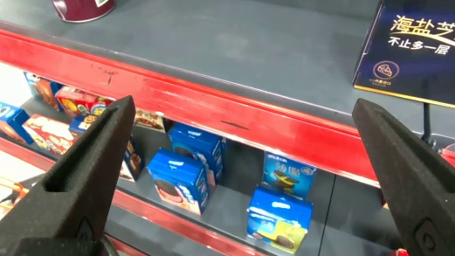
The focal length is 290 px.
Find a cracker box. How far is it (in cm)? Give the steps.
Location: (280, 214)
Opposite edges: (248, 210), (306, 229)
Span in pixels = √((306 − 248)² + (229 − 210)²) = 61 px
True span ≈ 9.6 cm
Distance from the camera = focal length × true span ÷ span in pixels = 290 × 9.6 ÷ 61 = 45.6 cm
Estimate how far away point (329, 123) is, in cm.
22.0
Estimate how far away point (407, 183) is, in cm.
8.7
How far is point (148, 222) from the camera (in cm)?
64.6
